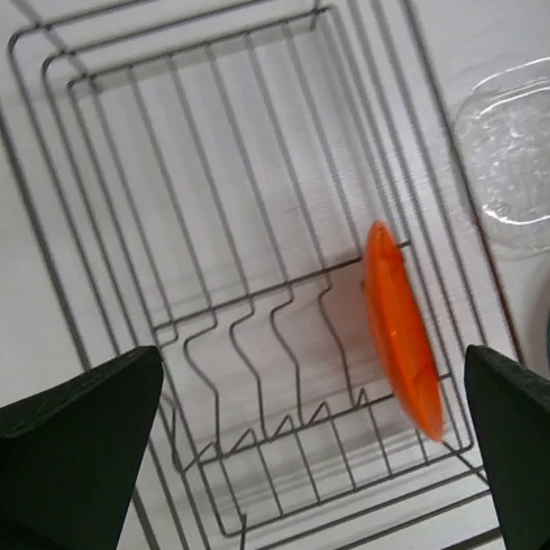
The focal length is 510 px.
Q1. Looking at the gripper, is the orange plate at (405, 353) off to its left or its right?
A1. Hmm, right.

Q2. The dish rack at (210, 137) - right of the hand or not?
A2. No

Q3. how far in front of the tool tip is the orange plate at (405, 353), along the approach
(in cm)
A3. The orange plate at (405, 353): 8 cm.

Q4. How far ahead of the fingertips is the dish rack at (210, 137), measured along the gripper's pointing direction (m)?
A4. 0.27 m ahead.

